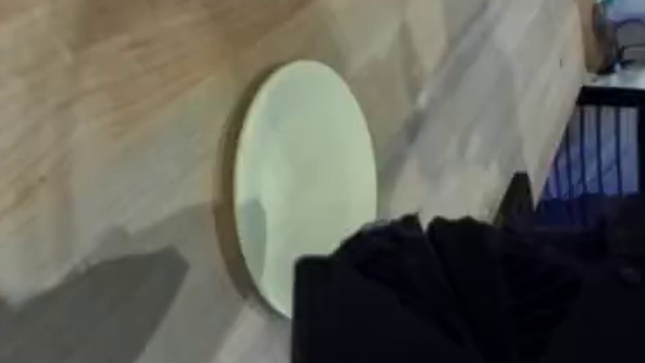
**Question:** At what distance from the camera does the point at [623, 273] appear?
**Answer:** 0.168m

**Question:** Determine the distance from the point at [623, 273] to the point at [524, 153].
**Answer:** 0.478m

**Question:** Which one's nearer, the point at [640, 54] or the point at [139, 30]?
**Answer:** the point at [139, 30]

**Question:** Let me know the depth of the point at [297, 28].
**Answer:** 0.289m

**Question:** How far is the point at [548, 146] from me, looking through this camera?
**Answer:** 0.715m

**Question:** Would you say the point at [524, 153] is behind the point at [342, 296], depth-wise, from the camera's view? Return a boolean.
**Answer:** true

